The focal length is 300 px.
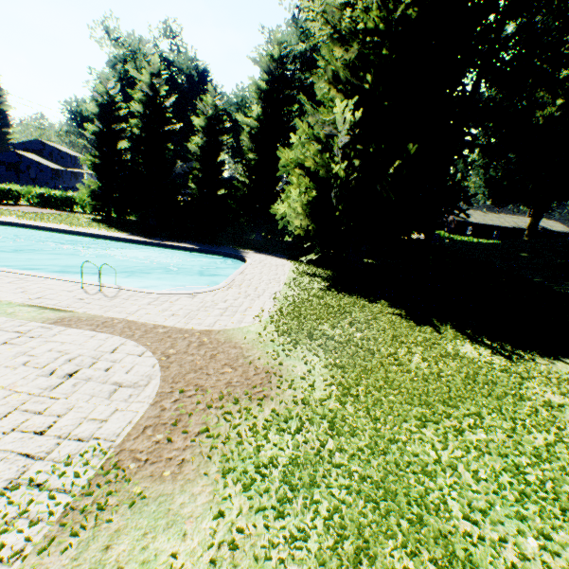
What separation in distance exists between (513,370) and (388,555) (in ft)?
24.3

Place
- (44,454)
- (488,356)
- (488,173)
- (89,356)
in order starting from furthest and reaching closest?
(488,173)
(488,356)
(89,356)
(44,454)

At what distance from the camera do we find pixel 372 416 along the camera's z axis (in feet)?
19.9

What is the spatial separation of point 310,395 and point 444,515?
2.94 metres

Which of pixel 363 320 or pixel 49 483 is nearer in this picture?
pixel 49 483

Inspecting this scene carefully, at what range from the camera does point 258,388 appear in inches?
253

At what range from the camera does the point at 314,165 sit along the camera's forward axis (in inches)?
622

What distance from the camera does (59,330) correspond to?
25.7 feet

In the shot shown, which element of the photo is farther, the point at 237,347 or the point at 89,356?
the point at 237,347

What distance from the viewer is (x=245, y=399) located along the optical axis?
612 centimetres

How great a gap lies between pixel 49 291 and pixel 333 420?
1024 cm

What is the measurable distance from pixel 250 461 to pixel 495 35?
60.5 ft

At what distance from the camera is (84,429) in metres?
4.91

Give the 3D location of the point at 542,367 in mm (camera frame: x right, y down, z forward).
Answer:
(7909, 2566, 9214)

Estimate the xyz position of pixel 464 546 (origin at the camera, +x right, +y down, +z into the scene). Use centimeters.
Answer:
(226, 330, 379)

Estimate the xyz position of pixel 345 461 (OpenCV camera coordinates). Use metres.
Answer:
(0.98, 2.87, 4.91)

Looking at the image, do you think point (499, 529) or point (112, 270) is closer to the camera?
point (499, 529)

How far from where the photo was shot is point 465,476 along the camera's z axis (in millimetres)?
4814

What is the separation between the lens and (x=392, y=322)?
36.6 ft

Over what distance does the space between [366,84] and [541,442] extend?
51.5 feet

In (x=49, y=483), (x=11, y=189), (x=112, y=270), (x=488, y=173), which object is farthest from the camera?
(x=488, y=173)

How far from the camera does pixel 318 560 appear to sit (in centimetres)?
347

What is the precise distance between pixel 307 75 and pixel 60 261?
27262mm
